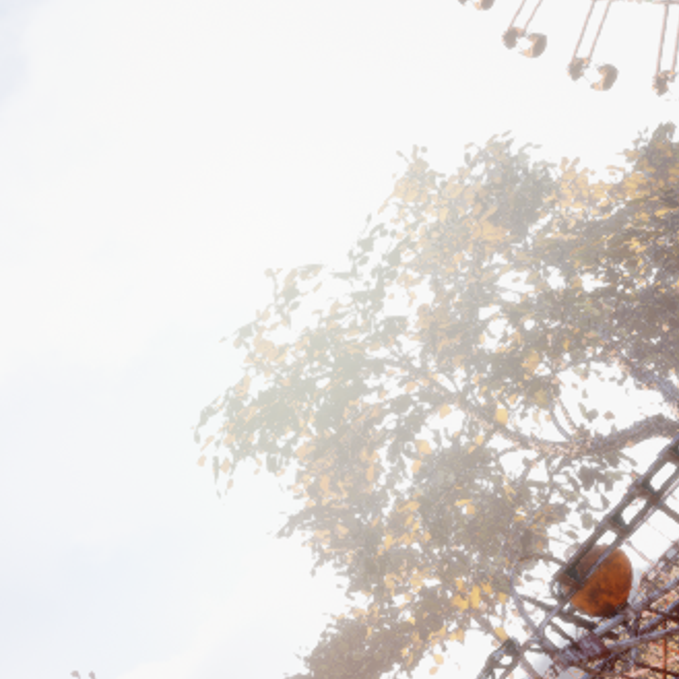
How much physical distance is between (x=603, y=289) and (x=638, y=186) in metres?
29.6

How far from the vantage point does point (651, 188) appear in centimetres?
6574

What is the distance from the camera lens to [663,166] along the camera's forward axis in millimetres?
67351

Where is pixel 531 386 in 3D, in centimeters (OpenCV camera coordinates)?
(993, 211, 3876)

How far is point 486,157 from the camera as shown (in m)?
48.9

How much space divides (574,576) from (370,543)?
34.5m

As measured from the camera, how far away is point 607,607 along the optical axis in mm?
5755

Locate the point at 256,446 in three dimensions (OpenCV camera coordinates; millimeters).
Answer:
(-5002, 5767, 38448)

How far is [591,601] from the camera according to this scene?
576 cm

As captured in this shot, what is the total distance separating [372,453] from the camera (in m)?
40.1

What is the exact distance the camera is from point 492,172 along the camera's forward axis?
5103 centimetres

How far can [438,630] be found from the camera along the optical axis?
55.6 metres

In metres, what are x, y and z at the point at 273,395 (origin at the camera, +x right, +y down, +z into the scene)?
(-3.94, 2.78, 37.28)

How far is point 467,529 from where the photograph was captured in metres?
58.9
